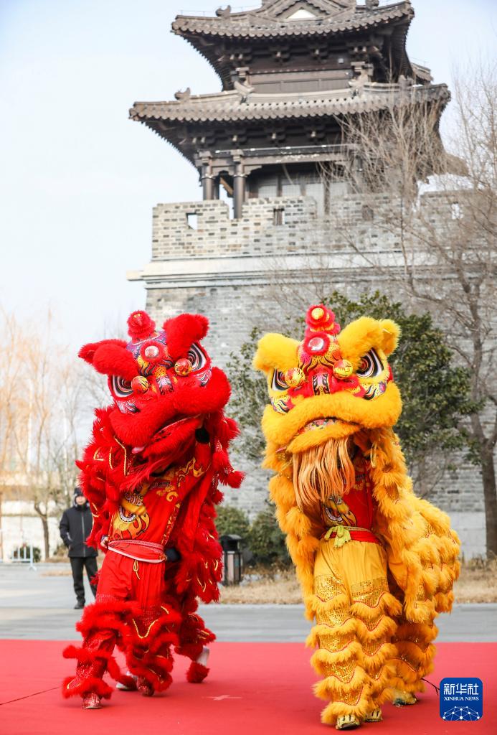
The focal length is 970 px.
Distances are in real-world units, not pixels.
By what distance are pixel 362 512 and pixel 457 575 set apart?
2.46ft

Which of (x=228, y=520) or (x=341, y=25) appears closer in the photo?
(x=228, y=520)

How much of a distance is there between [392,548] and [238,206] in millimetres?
15956

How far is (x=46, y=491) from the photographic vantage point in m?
26.1

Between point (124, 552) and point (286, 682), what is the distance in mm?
1327

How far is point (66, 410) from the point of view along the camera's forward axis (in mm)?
27406

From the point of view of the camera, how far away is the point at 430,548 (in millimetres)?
4777

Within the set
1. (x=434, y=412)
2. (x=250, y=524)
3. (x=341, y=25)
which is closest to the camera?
(x=434, y=412)

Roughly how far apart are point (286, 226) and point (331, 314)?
43.2 ft

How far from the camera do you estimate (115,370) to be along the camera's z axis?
518 cm

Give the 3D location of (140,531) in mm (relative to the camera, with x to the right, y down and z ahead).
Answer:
(-569, 860, 5113)

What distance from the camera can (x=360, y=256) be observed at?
687 inches

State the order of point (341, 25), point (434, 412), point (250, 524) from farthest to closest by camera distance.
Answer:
1. point (341, 25)
2. point (250, 524)
3. point (434, 412)

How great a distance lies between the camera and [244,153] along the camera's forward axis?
66.8 feet

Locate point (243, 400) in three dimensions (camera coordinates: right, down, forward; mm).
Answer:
(-72, 467, 13930)

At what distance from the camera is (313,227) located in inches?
691

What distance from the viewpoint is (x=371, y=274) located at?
17109 mm

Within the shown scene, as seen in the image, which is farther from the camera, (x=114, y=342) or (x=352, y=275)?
(x=352, y=275)

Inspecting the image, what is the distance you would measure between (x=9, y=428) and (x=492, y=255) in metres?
15.3

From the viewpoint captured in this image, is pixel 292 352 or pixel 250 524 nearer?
pixel 292 352

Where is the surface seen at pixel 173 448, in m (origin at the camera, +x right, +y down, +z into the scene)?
(-0.39, 0.42, 5.02)

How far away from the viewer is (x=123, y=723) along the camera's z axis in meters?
4.33

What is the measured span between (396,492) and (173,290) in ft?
47.2
